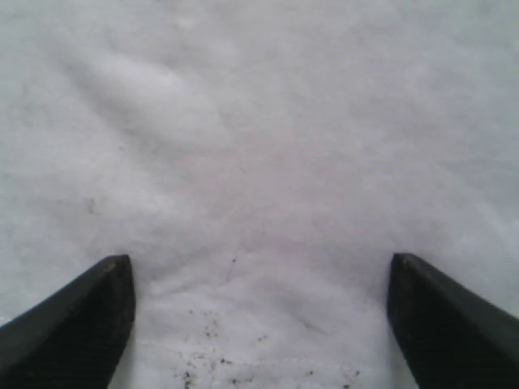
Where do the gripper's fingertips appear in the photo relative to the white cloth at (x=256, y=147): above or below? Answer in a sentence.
The gripper's fingertips appear below the white cloth at (x=256, y=147) in the photo.
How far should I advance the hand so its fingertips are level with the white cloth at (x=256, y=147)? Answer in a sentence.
Only counting the approach direction, the white cloth is forward of the fingertip plane by 0.9 centimetres.
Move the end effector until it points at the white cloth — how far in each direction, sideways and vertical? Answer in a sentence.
In the plane perpendicular to the gripper's axis, the tool must move to align with the white cloth by 0.2 centimetres to the left and 4.0 centimetres up.
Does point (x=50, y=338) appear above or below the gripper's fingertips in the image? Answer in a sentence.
In the image, point (x=50, y=338) is below the gripper's fingertips.
